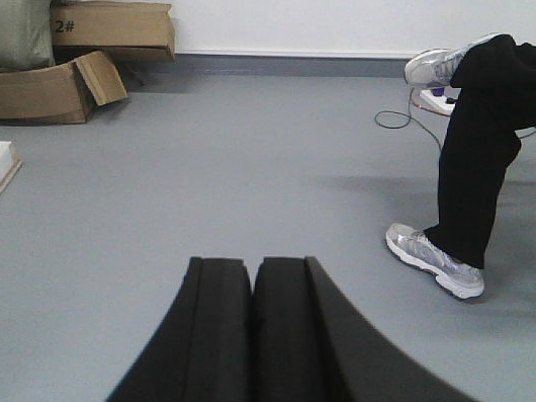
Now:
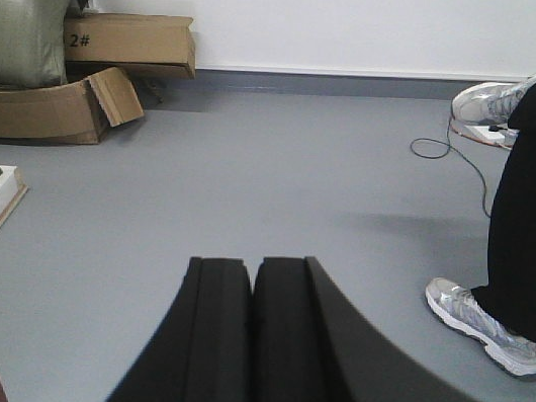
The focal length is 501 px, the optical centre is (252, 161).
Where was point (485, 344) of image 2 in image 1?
[436, 275]
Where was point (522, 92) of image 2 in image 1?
[462, 55]
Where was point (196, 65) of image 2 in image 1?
[176, 49]
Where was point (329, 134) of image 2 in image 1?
[301, 110]
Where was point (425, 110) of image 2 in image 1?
[389, 88]
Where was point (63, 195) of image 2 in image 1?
[56, 168]
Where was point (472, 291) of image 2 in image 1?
[424, 231]
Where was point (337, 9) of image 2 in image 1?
out of view
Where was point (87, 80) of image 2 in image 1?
[74, 62]
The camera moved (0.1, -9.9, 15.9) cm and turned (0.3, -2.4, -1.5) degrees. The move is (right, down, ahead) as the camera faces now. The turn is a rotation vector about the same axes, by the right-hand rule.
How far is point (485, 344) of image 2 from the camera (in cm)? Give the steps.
In image 1: (436, 275)
Lens distortion: small
Corrected for the turn = (436, 275) rotated by (-0.3, 2.4, 1.5) degrees = (457, 285)
Parallax in y = 285 − 344 = -59 px
Pixels from centre = 285 − 161 = 124 px
Depth = (focal length × move down − pixels from centre × move ahead) ÷ parallax = (501 × (-9.9) − 124 × 15.9) ÷ (-59) = (-4959.9 − 1971.6) ÷ (-59) = -6931.5 ÷ (-59) = 117.5 cm
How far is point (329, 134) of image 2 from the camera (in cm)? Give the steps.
In image 1: (301, 110)
Lens distortion: small
Corrected for the turn = (301, 110) rotated by (-0.3, 2.4, 1.5) degrees = (324, 114)
Parallax in y = 114 − 134 = -20 px
Pixels from centre = 114 − 161 = -47 px
Depth = (focal length × move down − pixels from centre × move ahead) ÷ parallax = (501 × (-9.9) − (-47) × 15.9) ÷ (-20) = (-4959.9 − (-747.3)) ÷ (-20) = -4212.6 ÷ (-20) = 210.6 cm
